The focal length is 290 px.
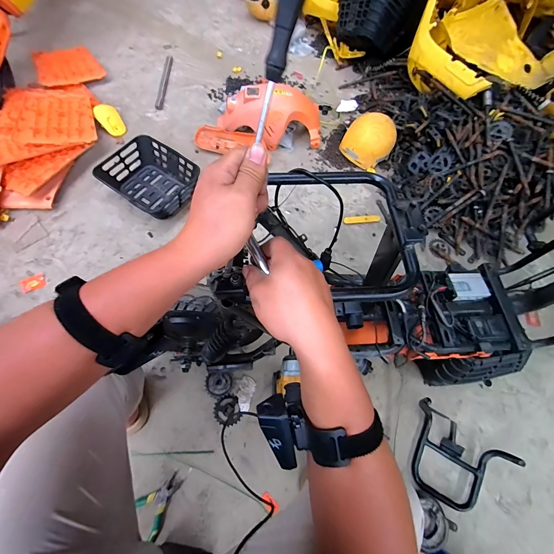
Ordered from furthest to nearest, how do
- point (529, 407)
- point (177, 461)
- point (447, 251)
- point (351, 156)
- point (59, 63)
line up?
point (59, 63), point (351, 156), point (447, 251), point (529, 407), point (177, 461)

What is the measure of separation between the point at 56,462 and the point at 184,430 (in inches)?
19.89

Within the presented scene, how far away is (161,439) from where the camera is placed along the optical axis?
2.630ft

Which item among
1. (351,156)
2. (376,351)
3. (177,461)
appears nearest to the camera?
(376,351)

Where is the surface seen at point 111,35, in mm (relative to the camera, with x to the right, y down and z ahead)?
(-877, -1277, 1544)

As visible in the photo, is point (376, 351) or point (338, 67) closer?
point (376, 351)

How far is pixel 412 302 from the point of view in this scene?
29.42 inches

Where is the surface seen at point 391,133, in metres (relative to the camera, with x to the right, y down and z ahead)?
(0.460, -0.573, 1.167)

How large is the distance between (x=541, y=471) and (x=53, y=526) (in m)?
1.087

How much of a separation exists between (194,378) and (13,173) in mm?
1006

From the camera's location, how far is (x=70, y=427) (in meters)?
0.377

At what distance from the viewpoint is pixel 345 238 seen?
3.665ft

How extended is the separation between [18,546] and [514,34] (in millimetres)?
1935

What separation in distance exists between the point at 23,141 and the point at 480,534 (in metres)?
1.857

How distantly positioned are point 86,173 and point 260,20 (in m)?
1.300

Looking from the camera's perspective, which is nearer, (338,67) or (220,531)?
(220,531)

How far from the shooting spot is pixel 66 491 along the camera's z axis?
356mm

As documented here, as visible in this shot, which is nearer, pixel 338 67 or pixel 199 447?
pixel 199 447

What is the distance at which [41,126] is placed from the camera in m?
1.106

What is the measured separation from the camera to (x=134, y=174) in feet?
3.753

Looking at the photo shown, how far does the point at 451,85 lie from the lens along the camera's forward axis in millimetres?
1006

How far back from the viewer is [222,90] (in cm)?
138.8

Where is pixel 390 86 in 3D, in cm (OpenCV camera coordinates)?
(55.6, -93.5, 142.8)
